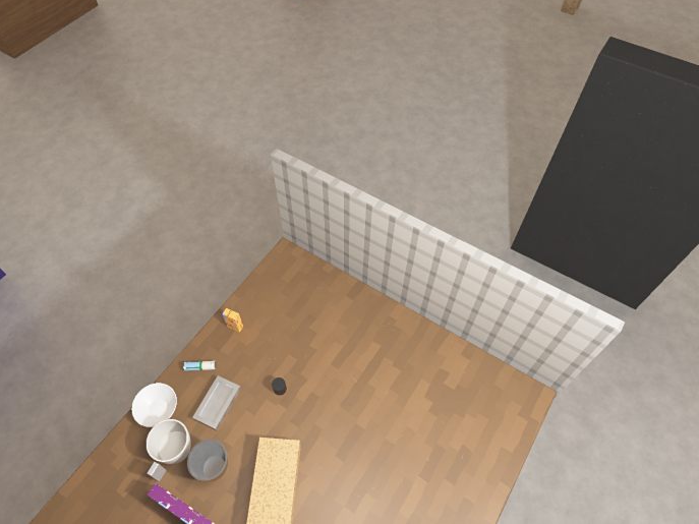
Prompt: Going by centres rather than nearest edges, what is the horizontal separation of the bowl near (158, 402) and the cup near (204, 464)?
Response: 175 mm

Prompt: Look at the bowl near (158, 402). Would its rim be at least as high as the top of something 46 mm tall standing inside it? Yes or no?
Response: no

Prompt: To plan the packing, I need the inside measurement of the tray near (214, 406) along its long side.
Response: 79 mm

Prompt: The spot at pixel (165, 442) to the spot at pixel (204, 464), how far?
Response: 92 mm

